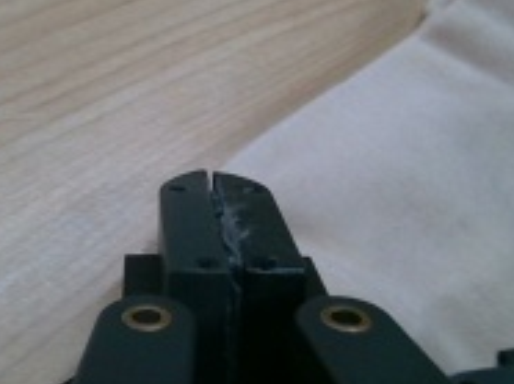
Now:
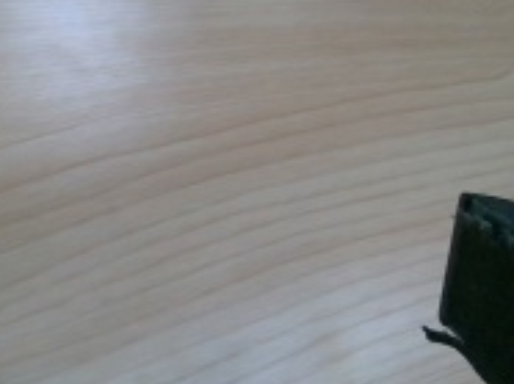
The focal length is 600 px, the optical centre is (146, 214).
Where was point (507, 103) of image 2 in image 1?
out of view
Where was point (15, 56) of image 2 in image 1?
out of view
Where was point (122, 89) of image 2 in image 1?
out of view
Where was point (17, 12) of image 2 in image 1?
out of view
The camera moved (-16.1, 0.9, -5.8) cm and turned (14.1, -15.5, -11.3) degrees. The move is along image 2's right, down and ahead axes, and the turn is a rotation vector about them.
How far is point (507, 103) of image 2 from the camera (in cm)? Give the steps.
In image 1: out of view, so can't triangulate
Estimated depth ≈ 20.1 cm
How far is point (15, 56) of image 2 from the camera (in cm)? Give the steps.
In image 1: out of view, so can't triangulate
Estimated depth ≈ 17.5 cm
